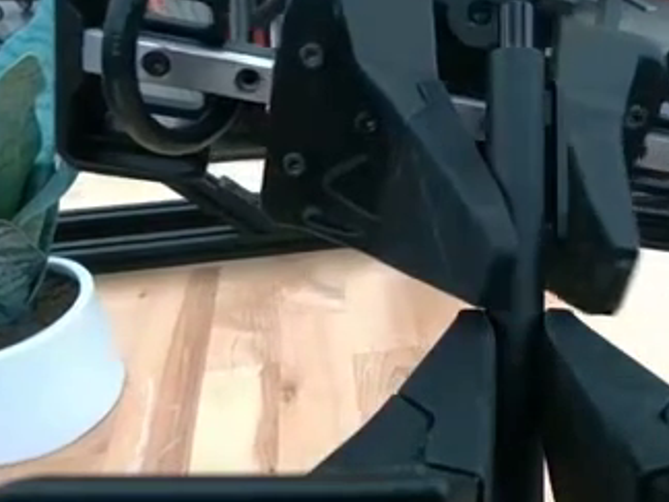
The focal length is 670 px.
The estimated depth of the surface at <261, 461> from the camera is 15 in.
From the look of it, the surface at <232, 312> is 19 in from the camera.
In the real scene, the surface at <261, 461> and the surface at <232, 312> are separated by 5 in, point to point.
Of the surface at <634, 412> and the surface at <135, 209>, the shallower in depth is the surface at <634, 412>.
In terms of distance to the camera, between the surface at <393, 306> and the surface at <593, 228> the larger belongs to the surface at <393, 306>.
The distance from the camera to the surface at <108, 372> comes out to 17 in.
